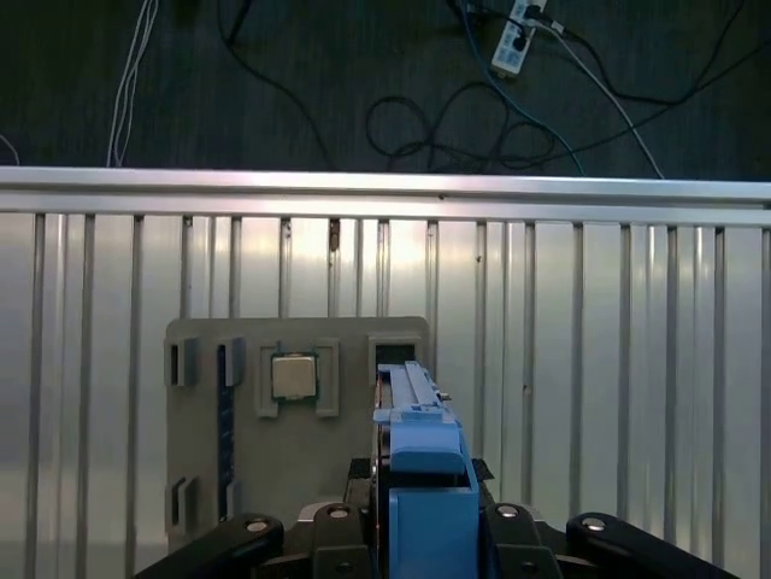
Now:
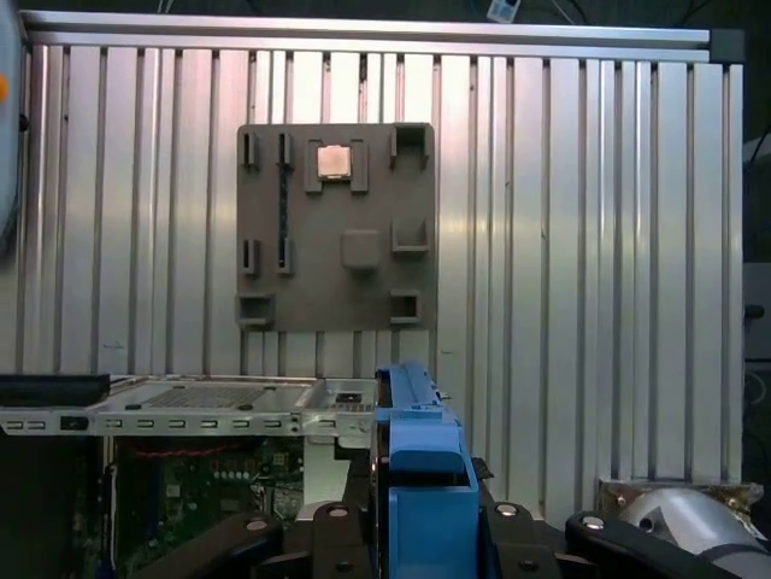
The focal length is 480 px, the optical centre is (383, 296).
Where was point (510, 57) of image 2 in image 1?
[529, 221]
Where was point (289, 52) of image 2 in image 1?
[236, 216]
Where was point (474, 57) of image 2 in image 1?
[481, 221]
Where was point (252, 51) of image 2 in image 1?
[187, 215]
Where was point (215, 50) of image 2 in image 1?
[137, 214]
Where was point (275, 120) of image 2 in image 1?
[218, 307]
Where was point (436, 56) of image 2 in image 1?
[431, 220]
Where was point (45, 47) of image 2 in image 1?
out of view
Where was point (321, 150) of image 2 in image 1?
[276, 360]
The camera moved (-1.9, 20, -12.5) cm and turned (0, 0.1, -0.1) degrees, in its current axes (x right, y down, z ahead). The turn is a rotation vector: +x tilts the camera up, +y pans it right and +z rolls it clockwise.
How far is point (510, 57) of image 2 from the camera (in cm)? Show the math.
Match in image 1: (529, 221)
Lens distortion: small
With the camera's turn undone = (529, 221) rotated by (0, -0.1, 0.1) degrees = (528, 221)
Shift in y = 221 - 57 = 164 px
Pixels from centre = 221 - 296 = -75 px
Depth = (focal length × move down - pixels from centre × move ahead) / shift = (480 × 20 - (-75) × (-12.5)) / 164 = (9600 - 937.5) / 164 = 8662.5 / 164 = 52.8 cm
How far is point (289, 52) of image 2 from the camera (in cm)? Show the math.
Match in image 1: (236, 216)
Lens distortion: small
With the camera's turn undone = (236, 216) rotated by (0, -0.1, 0.1) degrees = (235, 216)
Shift in y = 216 - 52 = 164 px
Pixels from centre = 216 - 296 = -80 px
Depth = (focal length × move down - pixels from centre × move ahead) / shift = (480 × 20 - (-80) × (-12.5)) / 164 = (9600 - 1000) / 164 = 8600 / 164 = 52.4 cm
